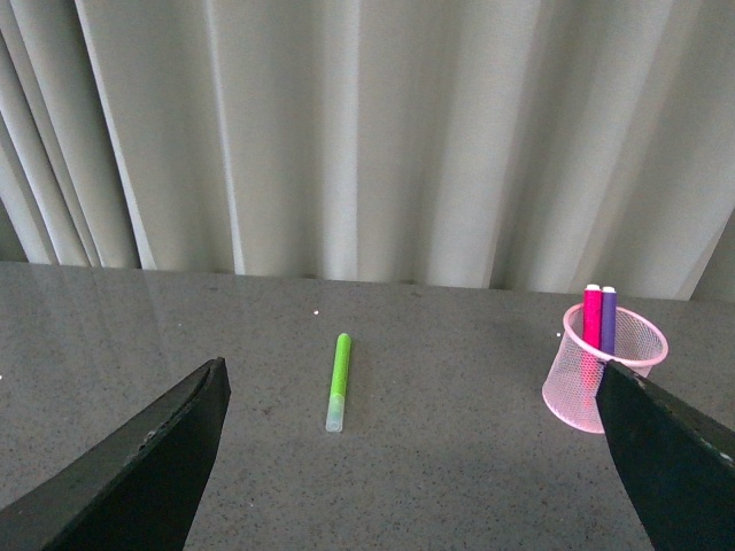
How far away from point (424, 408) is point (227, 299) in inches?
12.09

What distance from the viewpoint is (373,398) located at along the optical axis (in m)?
0.467

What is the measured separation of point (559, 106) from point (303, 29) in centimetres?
31.9

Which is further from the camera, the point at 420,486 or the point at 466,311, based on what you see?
the point at 466,311

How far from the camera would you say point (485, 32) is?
48.9 cm

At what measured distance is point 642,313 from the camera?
62.6 centimetres

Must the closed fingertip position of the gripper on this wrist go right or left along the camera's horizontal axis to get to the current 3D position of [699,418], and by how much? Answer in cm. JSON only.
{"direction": "right", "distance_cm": 4.9}

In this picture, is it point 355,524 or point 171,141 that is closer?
point 355,524

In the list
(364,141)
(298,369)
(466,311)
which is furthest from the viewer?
(466,311)

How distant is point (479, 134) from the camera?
0.545 meters

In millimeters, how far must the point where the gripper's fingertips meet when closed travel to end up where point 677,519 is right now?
54

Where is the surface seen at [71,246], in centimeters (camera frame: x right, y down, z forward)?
(-42.6, -5.2, 65.5)

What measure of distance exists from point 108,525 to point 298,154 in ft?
1.856

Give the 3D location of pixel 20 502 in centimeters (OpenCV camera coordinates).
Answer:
(-4.6, 2.9, 6.1)

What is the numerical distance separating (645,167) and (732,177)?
0.094 m

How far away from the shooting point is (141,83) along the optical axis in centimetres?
52.5

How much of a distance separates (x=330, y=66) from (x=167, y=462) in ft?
1.719

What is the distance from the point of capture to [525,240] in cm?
66.5

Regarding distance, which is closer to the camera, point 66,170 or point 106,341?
point 106,341

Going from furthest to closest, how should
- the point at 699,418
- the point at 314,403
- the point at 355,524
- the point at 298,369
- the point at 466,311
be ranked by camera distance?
the point at 466,311 > the point at 298,369 > the point at 314,403 > the point at 355,524 > the point at 699,418

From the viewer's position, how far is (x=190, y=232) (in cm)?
66.2

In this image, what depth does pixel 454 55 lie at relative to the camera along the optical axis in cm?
51.6

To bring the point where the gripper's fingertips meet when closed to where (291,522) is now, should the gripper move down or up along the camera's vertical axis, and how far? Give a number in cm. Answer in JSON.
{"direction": "down", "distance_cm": 16.4}

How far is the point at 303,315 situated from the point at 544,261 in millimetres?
346

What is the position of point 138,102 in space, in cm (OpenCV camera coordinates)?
(-26.8, -21.1, 53.2)

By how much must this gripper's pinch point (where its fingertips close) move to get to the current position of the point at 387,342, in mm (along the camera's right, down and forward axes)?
(15, 50, 445)

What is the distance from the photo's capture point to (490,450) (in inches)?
16.43
